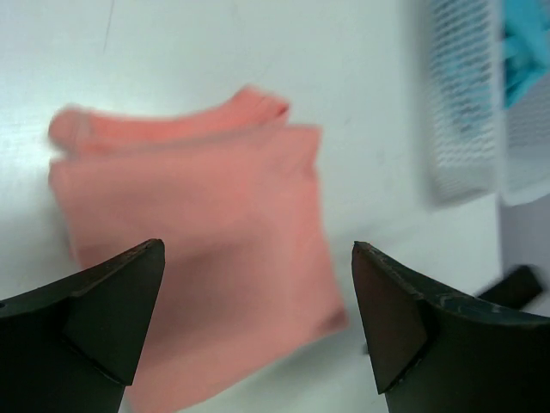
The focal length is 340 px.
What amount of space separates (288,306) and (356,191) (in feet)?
0.536

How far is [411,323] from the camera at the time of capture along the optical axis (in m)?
0.086

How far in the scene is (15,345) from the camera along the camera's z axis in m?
0.065

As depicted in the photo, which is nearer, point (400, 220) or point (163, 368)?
point (163, 368)

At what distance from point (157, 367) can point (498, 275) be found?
0.594m

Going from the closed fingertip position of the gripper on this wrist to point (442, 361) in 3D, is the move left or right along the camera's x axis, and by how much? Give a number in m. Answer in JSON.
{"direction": "right", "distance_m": 0.042}

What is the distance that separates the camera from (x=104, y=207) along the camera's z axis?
0.729 feet

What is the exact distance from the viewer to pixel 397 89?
16.51 inches

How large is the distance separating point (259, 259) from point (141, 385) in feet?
0.427

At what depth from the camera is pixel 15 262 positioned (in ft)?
0.758

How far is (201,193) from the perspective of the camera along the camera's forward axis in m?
0.252

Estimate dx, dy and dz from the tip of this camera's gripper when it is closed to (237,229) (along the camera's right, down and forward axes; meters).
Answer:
(-0.020, -0.001, 0.124)

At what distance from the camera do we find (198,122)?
28.3cm

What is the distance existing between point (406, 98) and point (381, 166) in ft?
0.324

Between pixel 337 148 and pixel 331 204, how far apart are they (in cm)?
6.2

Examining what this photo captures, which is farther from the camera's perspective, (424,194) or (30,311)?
(424,194)

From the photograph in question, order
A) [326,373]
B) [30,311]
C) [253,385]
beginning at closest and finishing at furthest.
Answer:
[30,311] < [253,385] < [326,373]

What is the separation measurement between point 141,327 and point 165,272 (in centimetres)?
12.7

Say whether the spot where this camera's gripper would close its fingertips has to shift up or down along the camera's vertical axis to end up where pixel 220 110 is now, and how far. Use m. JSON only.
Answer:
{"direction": "up", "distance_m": 0.103}

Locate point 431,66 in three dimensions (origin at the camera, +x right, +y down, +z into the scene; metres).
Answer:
(0.214, -0.187, 0.437)

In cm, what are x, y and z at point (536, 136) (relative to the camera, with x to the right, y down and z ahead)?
(41.4, -11.3, 51.4)

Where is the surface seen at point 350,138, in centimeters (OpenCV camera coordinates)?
(9.3, -8.1, 38.4)

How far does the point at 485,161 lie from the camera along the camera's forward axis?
38.0 cm

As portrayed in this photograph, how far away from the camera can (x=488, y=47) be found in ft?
1.159

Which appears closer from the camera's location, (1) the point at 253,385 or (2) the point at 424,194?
(1) the point at 253,385

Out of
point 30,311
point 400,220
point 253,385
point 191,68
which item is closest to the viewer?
point 30,311

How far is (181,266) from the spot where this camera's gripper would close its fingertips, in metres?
0.124
